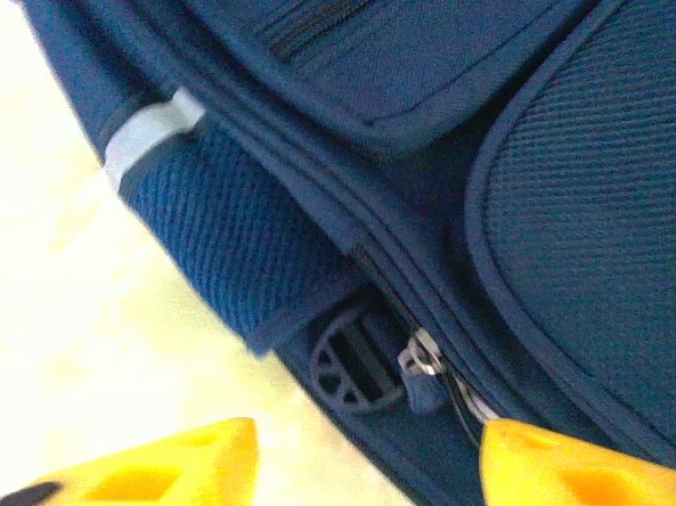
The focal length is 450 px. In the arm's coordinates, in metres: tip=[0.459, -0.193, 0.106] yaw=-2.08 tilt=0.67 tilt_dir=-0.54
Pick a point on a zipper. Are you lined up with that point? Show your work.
Zipper: at (320, 27)
Where the gripper would land if lowered vertically: (367, 391)
Error right in the image ≈ -0.014 m
Error up in the image ≈ 0.101 m
Image right, in the arm's axes = (cos(yaw), sin(yaw)) = (cos(-2.08), sin(-2.08)) = (-0.487, -0.873)
Image up, in the arm's axes = (-sin(yaw), cos(yaw)) = (0.873, -0.487)
Move = error right × image right + error up × image up = -0.014 × (-0.487, -0.873) + 0.101 × (0.873, -0.487) = (0.095, -0.037) m
New position = tip + move = (0.459, -0.193) + (0.095, -0.037) = (0.554, -0.230) m
Distance to move = √(0.095² + (-0.037)²) = 0.102 m
Lined up (within 0.02 m)? 0.102 ≥ 0.02, so no
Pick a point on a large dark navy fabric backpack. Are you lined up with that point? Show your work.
Large dark navy fabric backpack: at (457, 204)
Where the gripper would land if lowered vertically: (367, 391)
Error right in the image ≈ 0.025 m
Error up in the image ≈ 0.054 m
Image right, in the arm's axes = (cos(yaw), sin(yaw)) = (cos(-2.08), sin(-2.08)) = (-0.487, -0.873)
Image up, in the arm's axes = (-sin(yaw), cos(yaw)) = (0.873, -0.487)
Move = error right × image right + error up × image up = 0.025 × (-0.487, -0.873) + 0.054 × (0.873, -0.487) = (0.035, -0.048) m
New position = tip + move = (0.459, -0.193) + (0.035, -0.048) = (0.494, -0.241) m
Distance to move = √(0.035² + (-0.048)²) = 0.059 m
Lined up (within 0.02 m)? 0.059 ≥ 0.02, so no
